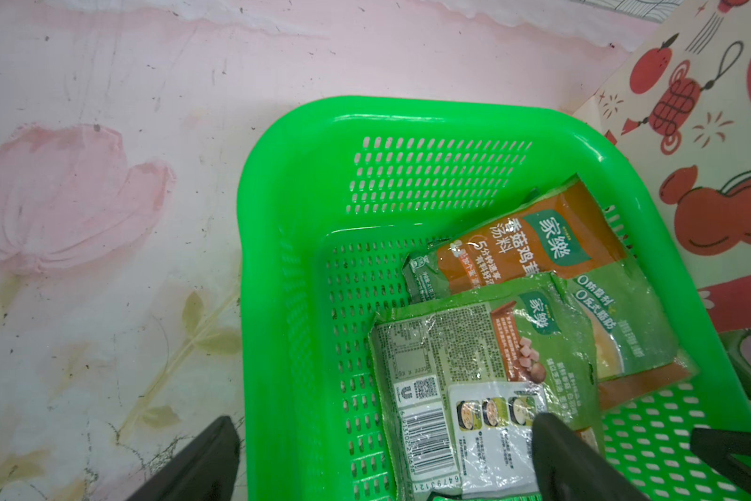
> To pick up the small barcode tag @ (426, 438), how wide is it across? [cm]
roughly 3.0cm
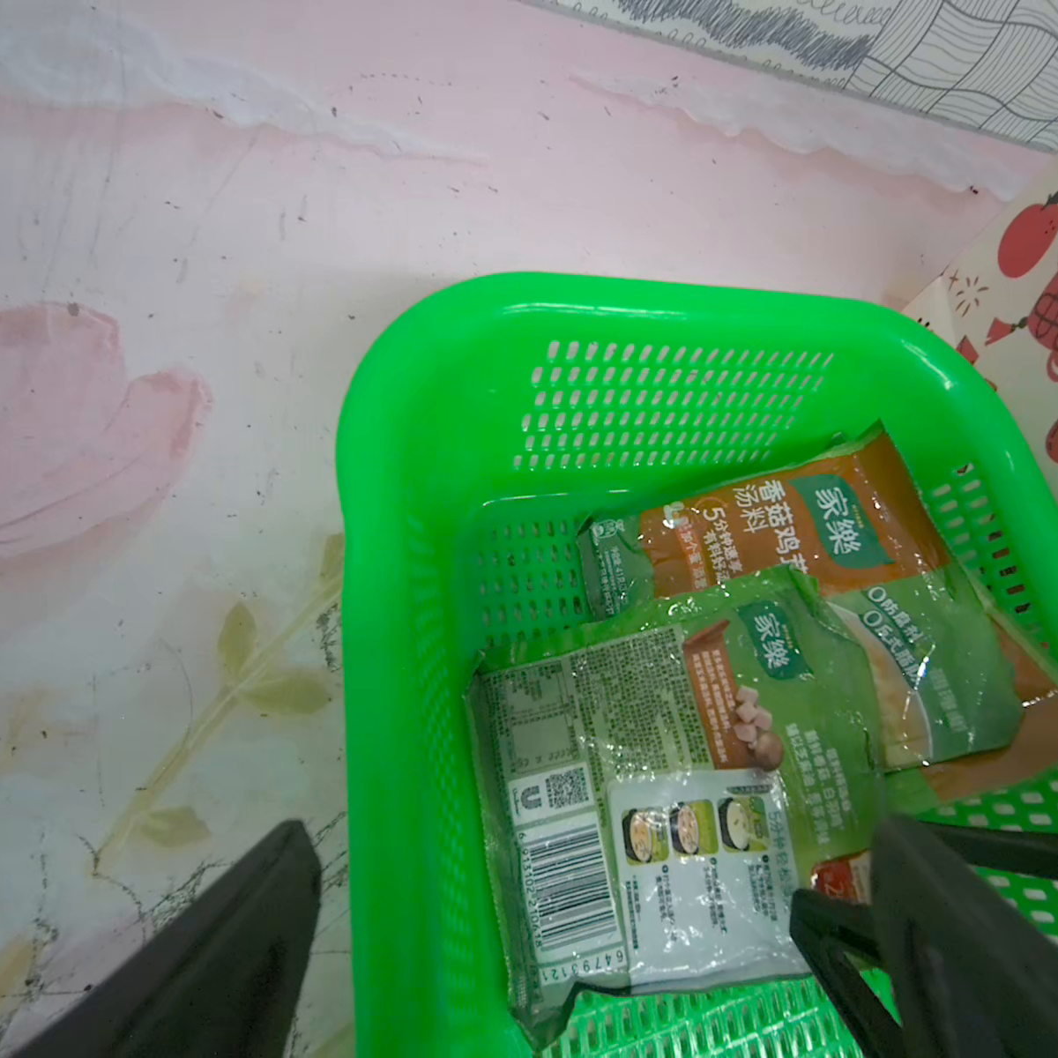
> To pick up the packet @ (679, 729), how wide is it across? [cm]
roughly 14.1cm
